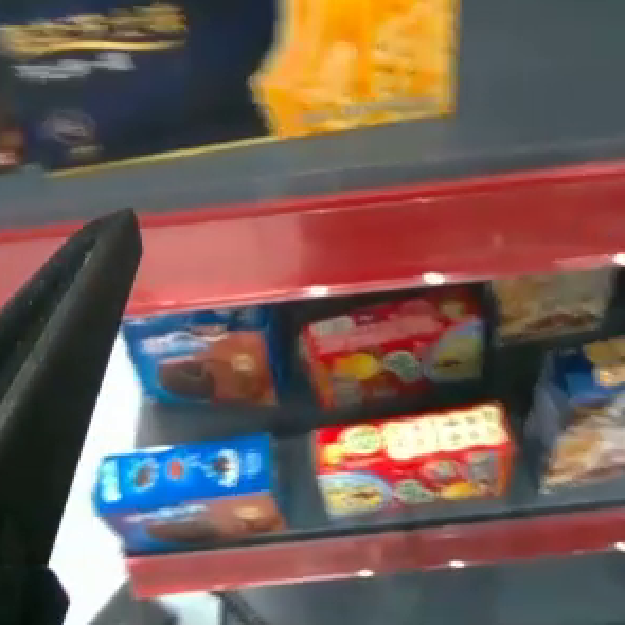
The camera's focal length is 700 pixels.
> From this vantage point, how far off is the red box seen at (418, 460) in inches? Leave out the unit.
20.8
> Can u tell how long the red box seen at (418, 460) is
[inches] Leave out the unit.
5.9
